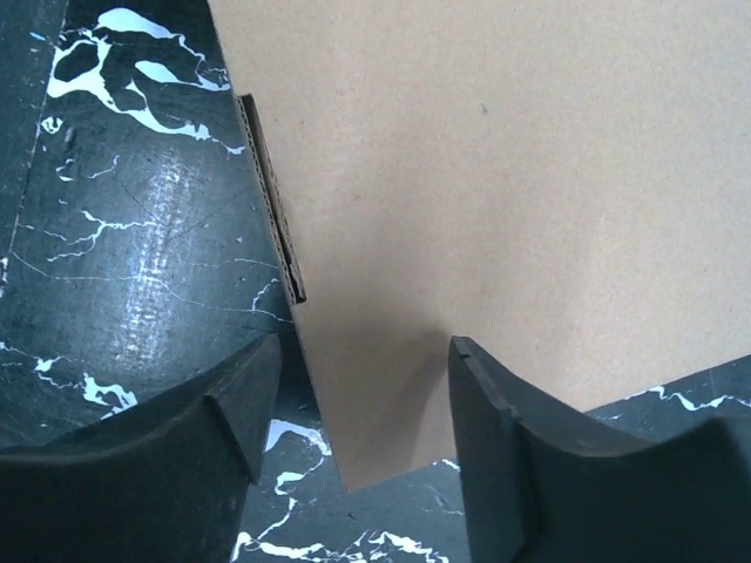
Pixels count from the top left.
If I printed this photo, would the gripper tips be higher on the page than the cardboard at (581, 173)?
No.
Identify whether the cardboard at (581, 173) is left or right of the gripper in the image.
Relative to the gripper, the cardboard at (581, 173) is on the right.
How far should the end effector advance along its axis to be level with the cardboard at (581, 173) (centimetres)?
The gripper's remaining advance to be level with the cardboard at (581, 173) is 4.6 centimetres.
